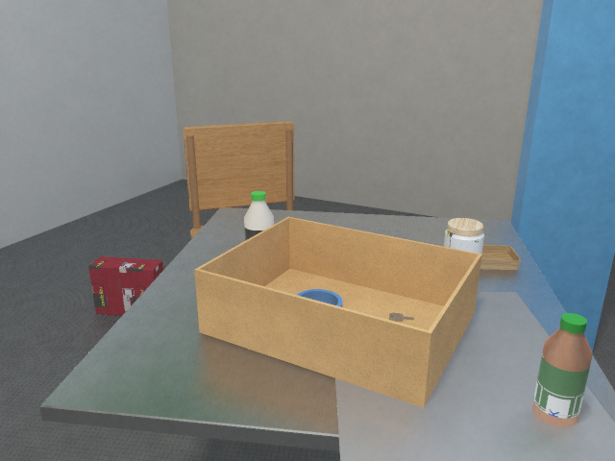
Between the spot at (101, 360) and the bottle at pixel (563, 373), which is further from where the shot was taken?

the spot at (101, 360)

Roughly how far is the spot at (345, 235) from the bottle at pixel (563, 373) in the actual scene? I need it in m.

approx. 0.49 metres

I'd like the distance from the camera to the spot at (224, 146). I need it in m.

approx. 2.03 metres

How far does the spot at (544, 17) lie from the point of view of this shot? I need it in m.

approx. 1.76 metres

